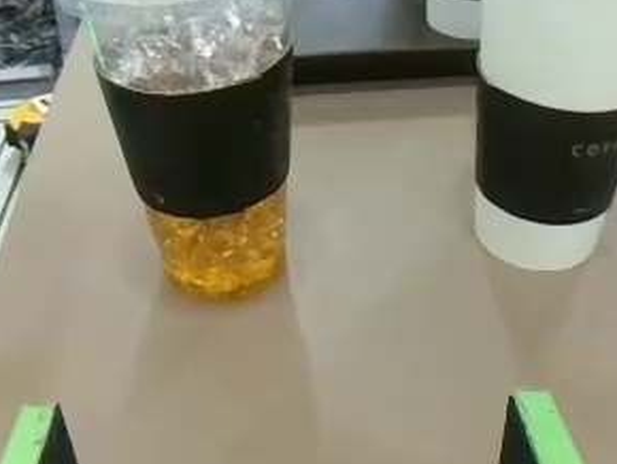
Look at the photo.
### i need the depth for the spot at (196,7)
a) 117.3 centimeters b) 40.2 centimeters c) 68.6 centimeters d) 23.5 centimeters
d

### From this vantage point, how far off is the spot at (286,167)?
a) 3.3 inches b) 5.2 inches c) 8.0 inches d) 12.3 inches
d

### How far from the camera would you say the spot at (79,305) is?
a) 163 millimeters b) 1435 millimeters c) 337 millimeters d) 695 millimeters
c

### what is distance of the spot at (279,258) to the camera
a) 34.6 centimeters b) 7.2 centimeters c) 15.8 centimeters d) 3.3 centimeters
a

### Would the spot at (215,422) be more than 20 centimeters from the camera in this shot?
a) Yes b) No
a

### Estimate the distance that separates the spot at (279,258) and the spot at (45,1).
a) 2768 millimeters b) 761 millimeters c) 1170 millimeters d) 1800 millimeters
a

